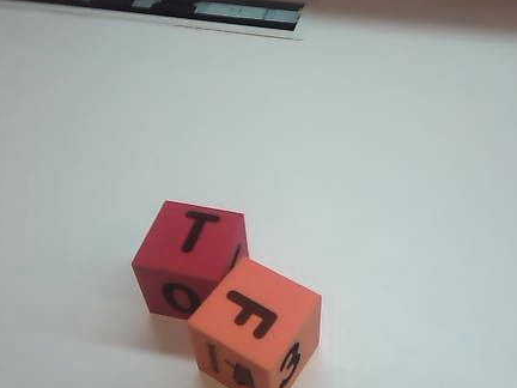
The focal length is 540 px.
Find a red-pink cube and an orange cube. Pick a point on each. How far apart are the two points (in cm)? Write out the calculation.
Red-pink cube: at (186, 258), depth ~ 30.2 cm
Orange cube: at (255, 335), depth ~ 26.9 cm
Gap in the image plane ~ 5.4 cm
Depth gap = 30.2 - 26.9 = 3.3 cm
Total distance = sqrt(gap in the image plane**2 + depth gap**2) = sqrt(5.4**2 + 3.3**2) = 6.3 cm
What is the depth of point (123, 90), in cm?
49.6
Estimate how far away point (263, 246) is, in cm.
37.2
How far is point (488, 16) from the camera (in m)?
0.580
